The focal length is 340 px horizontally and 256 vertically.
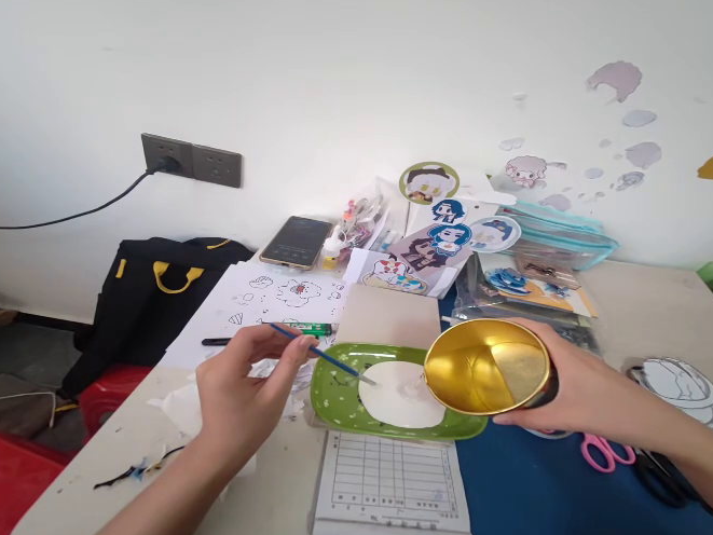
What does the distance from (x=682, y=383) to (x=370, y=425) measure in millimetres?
412

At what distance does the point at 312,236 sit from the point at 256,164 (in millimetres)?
293

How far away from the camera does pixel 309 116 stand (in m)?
0.699

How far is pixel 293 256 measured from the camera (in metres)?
0.521

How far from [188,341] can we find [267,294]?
0.410ft

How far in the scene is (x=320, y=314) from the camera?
47.1cm

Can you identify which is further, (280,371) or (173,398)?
(173,398)

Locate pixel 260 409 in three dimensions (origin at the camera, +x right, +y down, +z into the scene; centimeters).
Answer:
(-6.5, 12.9, 24.3)

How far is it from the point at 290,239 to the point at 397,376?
316mm

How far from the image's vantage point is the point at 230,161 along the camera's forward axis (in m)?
0.614

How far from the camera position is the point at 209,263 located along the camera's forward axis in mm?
737

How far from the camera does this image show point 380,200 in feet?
1.880

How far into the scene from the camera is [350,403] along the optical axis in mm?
338

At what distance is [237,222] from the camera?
30.34 inches

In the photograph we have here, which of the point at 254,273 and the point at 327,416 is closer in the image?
the point at 327,416

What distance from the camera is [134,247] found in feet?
2.423

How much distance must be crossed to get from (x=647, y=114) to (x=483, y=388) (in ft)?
1.838

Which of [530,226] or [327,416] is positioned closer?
[327,416]

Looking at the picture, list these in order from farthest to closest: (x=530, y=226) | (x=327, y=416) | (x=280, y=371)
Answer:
(x=530, y=226) → (x=327, y=416) → (x=280, y=371)

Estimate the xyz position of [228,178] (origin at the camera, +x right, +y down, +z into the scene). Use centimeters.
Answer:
(-23.9, -22.3, 64.3)

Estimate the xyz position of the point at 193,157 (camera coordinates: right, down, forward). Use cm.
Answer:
(-29.2, -26.4, 61.2)

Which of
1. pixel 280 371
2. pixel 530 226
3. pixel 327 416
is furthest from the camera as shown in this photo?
pixel 530 226

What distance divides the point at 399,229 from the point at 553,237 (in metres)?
0.254
